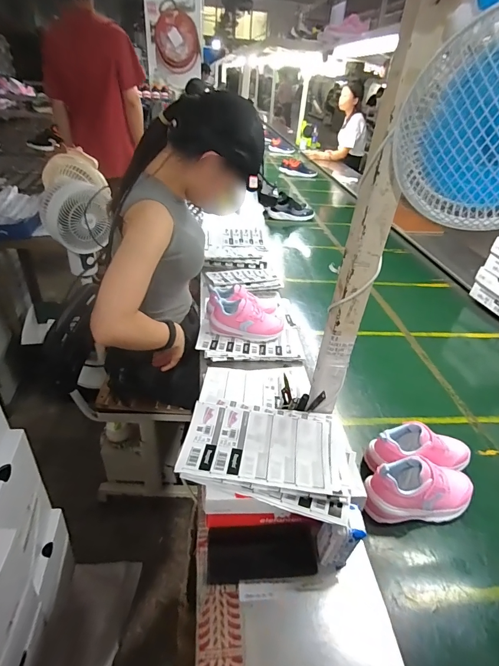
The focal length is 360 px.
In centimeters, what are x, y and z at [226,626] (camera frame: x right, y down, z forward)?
(-3.1, 39.3, 48.8)

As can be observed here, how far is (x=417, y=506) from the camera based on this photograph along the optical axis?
63.6 cm

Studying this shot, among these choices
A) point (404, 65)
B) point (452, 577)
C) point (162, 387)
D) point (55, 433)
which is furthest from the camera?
point (55, 433)

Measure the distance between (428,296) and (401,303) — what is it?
99 mm

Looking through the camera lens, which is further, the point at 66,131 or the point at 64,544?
the point at 66,131

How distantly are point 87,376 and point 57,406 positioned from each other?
0.21 metres

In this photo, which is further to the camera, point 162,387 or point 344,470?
point 162,387

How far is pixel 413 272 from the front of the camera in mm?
1785

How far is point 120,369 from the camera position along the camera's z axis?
1.01 metres

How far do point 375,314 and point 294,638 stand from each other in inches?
36.79

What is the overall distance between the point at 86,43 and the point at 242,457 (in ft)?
6.90

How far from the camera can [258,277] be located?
125.7 centimetres

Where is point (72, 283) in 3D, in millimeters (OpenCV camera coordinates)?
(-873, -246, 1792)

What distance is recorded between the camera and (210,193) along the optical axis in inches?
33.74

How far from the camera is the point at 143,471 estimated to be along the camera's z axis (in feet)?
4.01

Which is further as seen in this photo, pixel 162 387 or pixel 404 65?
pixel 162 387

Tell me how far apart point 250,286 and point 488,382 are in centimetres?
90.8

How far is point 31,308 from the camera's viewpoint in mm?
1716

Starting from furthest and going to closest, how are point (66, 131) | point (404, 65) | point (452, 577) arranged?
1. point (66, 131)
2. point (452, 577)
3. point (404, 65)

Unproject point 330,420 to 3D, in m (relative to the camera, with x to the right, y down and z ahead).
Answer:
(0.145, 0.156, 0.651)

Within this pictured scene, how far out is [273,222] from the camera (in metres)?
1.96

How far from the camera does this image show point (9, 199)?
1369mm

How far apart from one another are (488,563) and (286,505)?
0.38 metres
